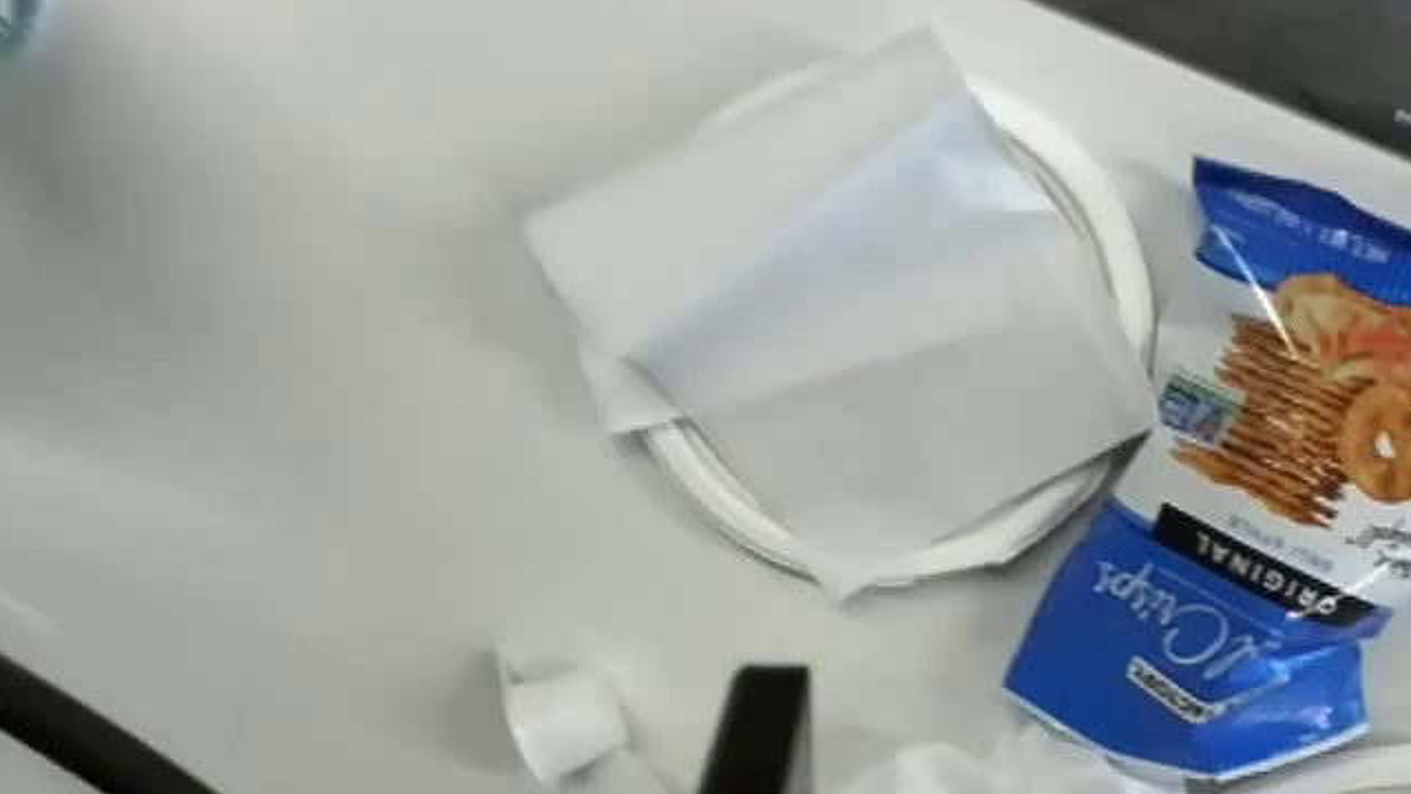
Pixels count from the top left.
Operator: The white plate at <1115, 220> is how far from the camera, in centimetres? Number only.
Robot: 45.8
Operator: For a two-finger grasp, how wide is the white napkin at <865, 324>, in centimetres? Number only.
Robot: 13.3
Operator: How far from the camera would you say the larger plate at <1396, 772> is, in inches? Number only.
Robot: 20.0
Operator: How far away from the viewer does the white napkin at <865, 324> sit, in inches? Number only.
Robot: 18.0
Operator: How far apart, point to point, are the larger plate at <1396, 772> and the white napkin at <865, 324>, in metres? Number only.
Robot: 0.216
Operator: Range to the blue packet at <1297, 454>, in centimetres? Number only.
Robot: 44.4
